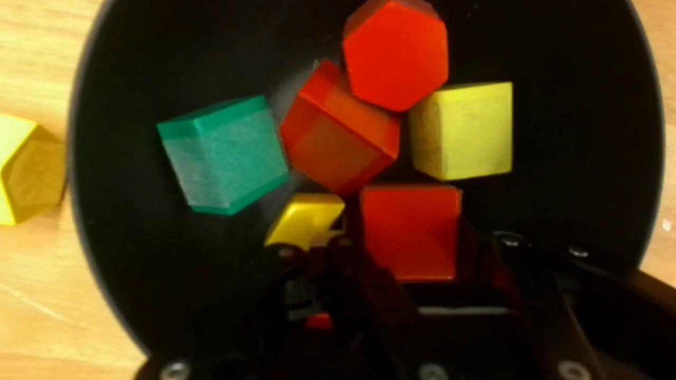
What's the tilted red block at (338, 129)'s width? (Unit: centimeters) Close to 4.0 cm.
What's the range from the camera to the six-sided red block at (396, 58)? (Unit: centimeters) Maybe 12.6 cm.
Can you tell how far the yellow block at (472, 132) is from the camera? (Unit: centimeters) It's 13.4 cm away.
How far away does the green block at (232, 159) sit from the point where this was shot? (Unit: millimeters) Approximately 130 mm.
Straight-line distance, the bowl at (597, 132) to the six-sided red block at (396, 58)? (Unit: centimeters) About 7.3 cm apart.
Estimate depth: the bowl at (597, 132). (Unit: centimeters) Close to 13.2 cm.
